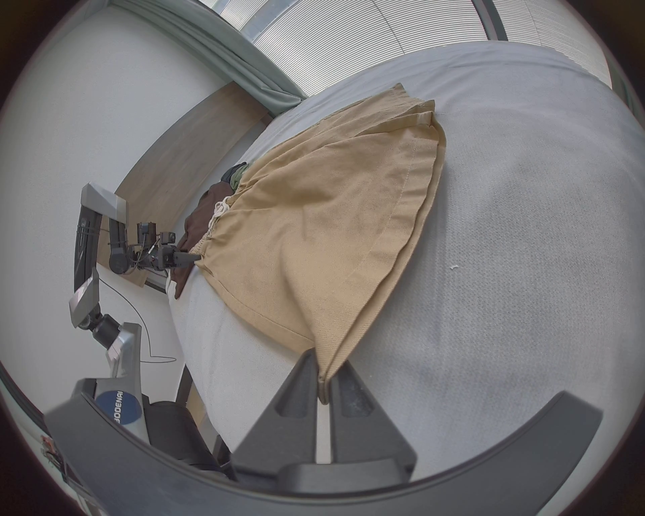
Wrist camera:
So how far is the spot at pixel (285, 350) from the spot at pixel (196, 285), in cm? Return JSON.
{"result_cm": 35.5}
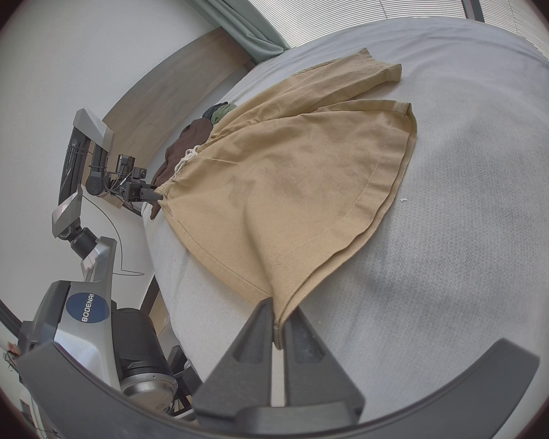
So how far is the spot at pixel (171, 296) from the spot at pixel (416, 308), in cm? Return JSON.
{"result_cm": 29.8}
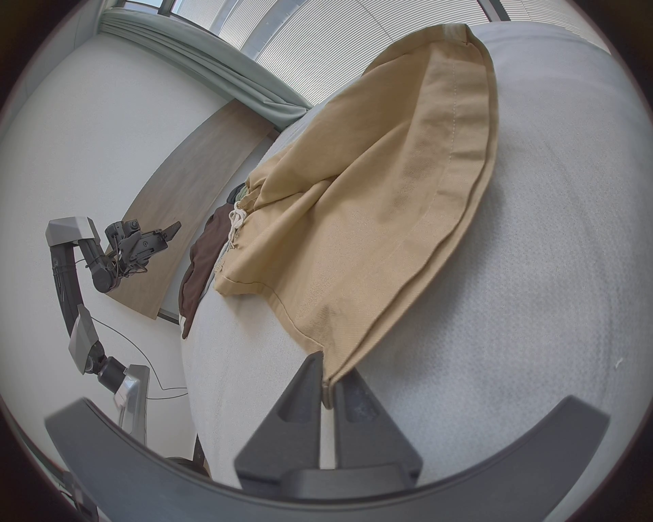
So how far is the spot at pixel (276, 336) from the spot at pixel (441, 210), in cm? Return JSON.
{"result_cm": 13.2}
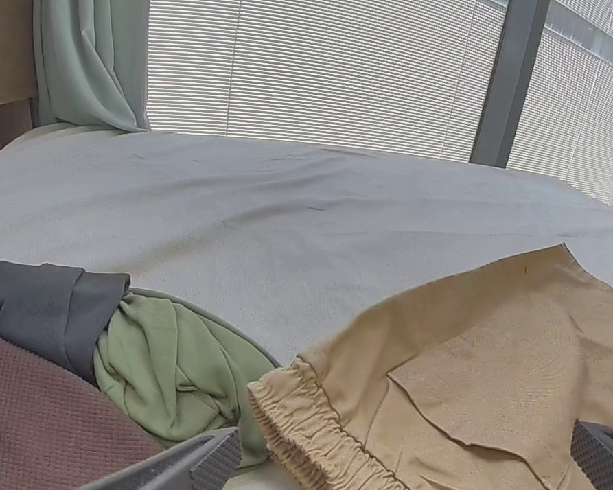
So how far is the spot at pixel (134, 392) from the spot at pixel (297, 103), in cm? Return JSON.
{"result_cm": 111.7}
